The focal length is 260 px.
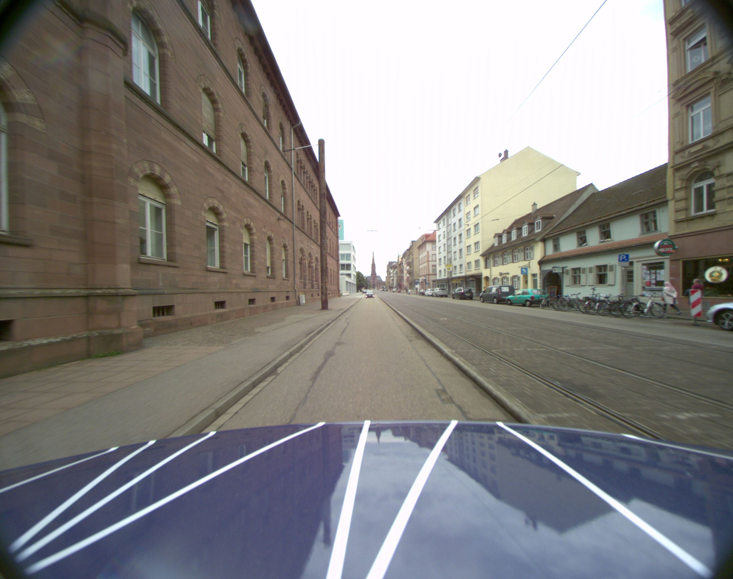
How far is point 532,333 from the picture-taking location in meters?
8.34

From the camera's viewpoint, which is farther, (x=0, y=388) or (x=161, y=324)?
(x=161, y=324)

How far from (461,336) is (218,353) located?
22.5 feet

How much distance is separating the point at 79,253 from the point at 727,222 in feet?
77.5

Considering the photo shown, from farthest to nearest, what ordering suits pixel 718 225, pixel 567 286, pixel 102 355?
1. pixel 567 286
2. pixel 718 225
3. pixel 102 355

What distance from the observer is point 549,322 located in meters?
10.8

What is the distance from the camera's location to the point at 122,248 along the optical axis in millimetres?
6064

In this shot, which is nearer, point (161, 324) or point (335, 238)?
point (161, 324)

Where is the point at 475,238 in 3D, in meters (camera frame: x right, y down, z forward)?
(17.08, -8.50, 40.87)

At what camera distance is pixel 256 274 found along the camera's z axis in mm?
15380

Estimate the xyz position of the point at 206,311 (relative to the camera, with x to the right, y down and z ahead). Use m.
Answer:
(-6.58, 0.80, 10.53)

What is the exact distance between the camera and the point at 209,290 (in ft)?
35.6

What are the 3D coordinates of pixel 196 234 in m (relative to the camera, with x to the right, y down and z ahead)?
(-6.75, -2.29, 10.18)

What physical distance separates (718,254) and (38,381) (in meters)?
23.7

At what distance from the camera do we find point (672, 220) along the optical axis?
1405 centimetres

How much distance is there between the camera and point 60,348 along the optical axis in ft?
16.4

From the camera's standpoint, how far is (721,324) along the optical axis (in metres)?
8.34

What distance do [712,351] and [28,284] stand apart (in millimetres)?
14114

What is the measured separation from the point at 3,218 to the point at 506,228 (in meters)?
43.8

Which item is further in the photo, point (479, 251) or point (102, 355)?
point (479, 251)

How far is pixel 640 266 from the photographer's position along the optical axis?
1579 cm

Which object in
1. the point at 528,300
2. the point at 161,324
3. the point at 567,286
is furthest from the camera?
the point at 567,286

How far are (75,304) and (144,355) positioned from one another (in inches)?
68.5
